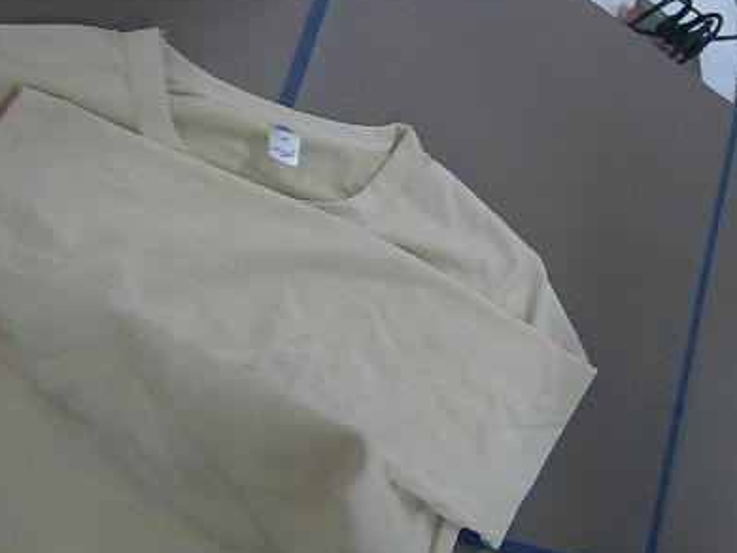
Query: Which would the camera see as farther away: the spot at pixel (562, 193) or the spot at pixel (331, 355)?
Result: the spot at pixel (562, 193)
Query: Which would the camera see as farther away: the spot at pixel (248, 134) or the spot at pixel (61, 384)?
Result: the spot at pixel (248, 134)
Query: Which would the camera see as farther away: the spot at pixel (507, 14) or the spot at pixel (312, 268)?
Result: the spot at pixel (507, 14)
